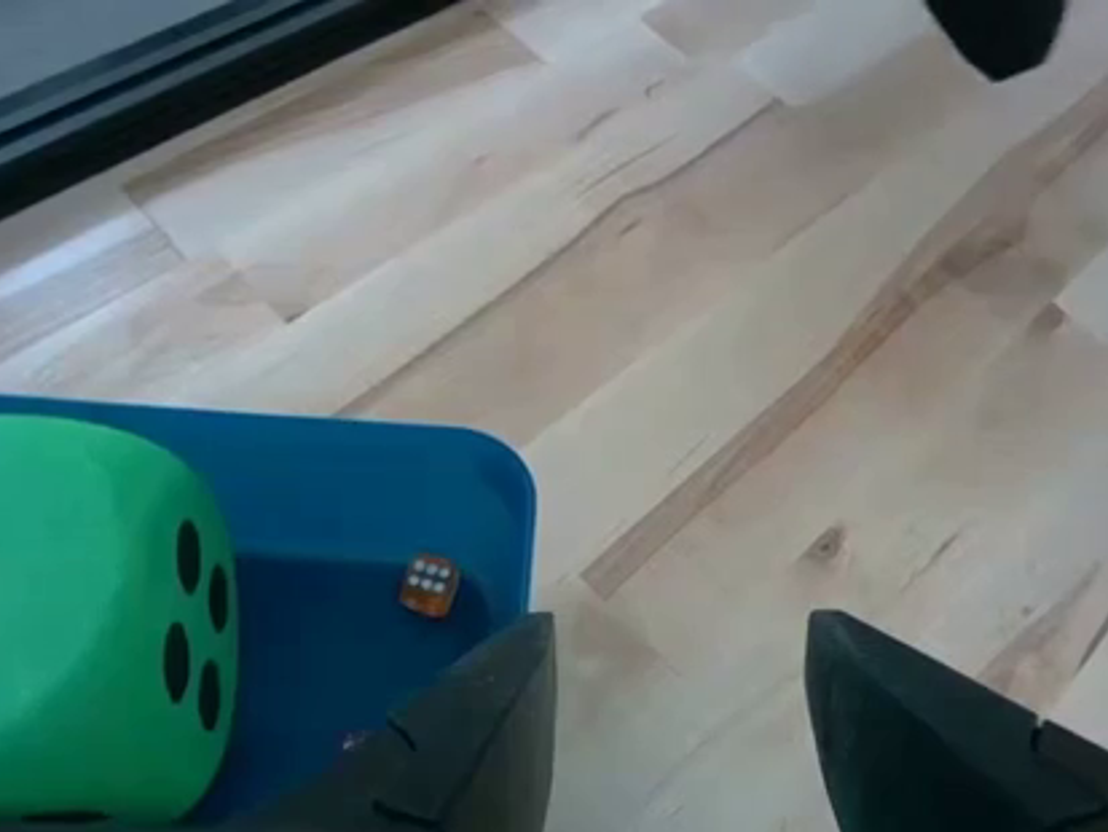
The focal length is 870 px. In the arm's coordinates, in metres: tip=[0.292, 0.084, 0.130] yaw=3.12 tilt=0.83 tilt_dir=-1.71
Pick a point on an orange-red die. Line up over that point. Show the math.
Orange-red die: at (430, 575)
Where the gripper would land: (576, 800)
Error right in the image ≈ -0.044 m
Error up in the image ≈ 0.058 m
Image right, in the arm's axes = (cos(yaw), sin(yaw)) = (cos(3.12), sin(3.12)) = (-1.000, 0.022)
Image up, in the arm's axes = (-sin(yaw), cos(yaw)) = (-0.022, -1.000)
Move = error right × image right + error up × image up = -0.044 × (-1.000, 0.022) + 0.058 × (-0.022, -1.000) = (0.043, -0.059) m
Goal = tip + move = (0.292, 0.084) + (0.043, -0.059) = (0.335, 0.025) m
Distance to move = √(0.043² + (-0.059)²) = 0.073 m
Already lined up (within 0.02 m)? 0.073 ≥ 0.02, so no
